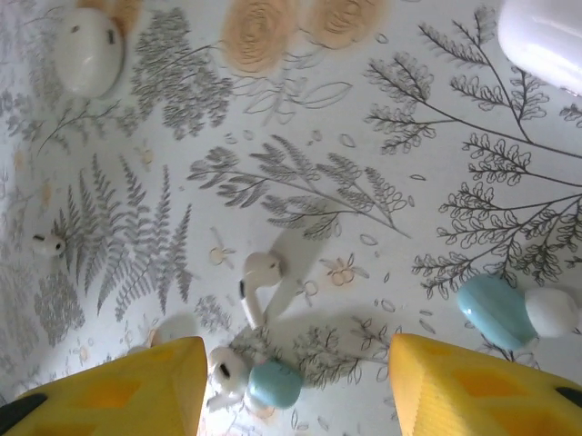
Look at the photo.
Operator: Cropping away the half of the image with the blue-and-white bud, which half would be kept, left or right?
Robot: Left
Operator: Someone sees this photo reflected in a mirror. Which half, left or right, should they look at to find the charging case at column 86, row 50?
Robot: Right
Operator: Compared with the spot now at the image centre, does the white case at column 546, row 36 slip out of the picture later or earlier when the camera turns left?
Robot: Earlier
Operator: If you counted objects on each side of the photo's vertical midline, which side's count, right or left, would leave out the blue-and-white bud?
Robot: Left
